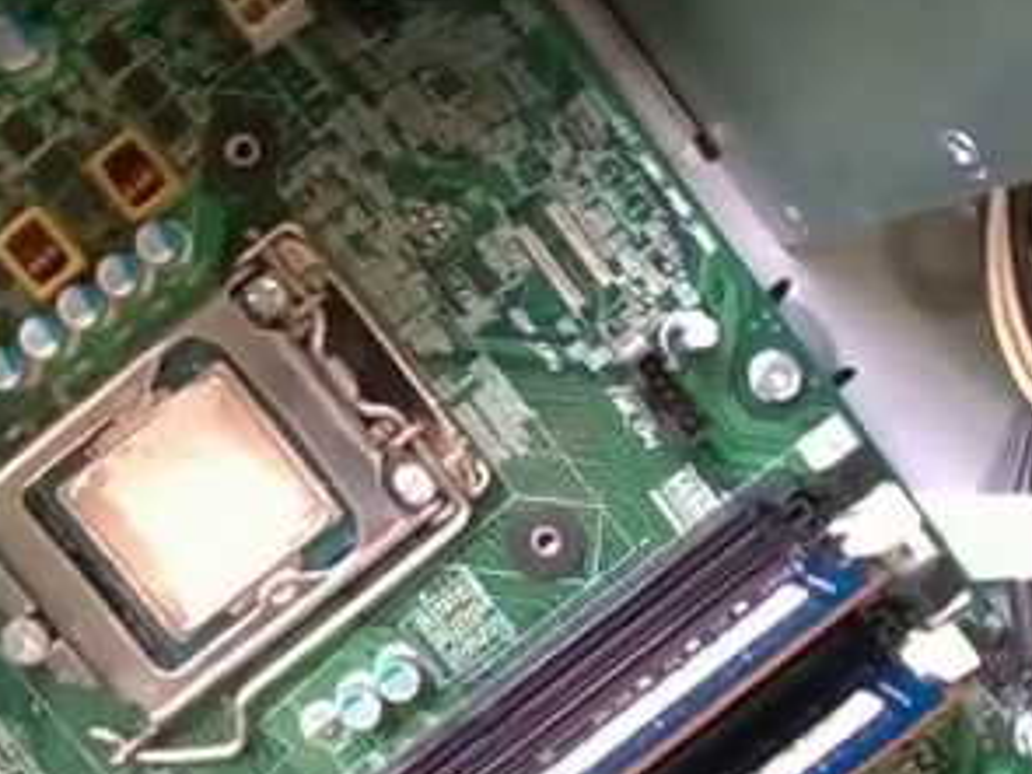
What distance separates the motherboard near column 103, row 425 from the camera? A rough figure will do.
Approx. 0.21 m.
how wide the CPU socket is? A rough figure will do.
Approx. 0.07 m.
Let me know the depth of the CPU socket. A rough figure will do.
Approx. 0.21 m.
